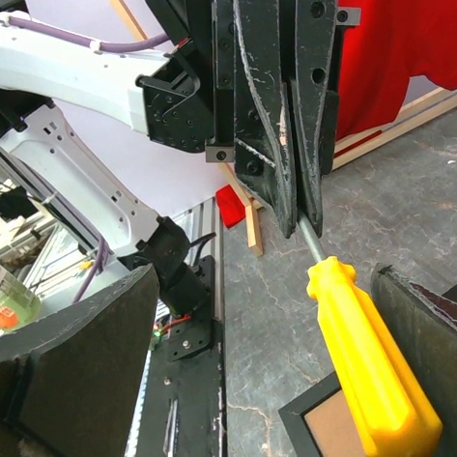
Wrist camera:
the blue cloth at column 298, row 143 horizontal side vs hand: Not in view.
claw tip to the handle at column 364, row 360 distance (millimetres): 60
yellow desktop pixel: Not in frame.
